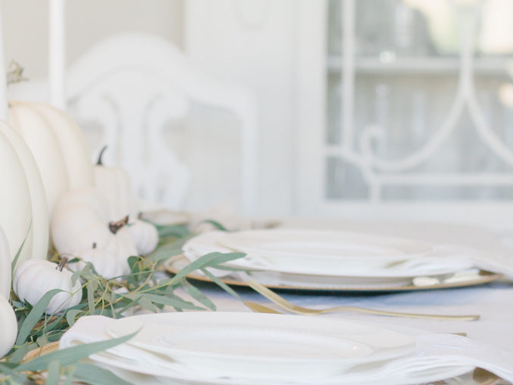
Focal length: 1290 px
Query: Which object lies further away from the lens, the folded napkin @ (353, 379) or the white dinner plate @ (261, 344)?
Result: the white dinner plate
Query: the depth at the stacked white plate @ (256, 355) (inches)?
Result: about 36.4 inches
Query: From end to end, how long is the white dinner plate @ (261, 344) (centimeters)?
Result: about 22.7 centimeters
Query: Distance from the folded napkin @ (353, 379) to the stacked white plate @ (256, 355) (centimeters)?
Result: about 9.7 centimeters
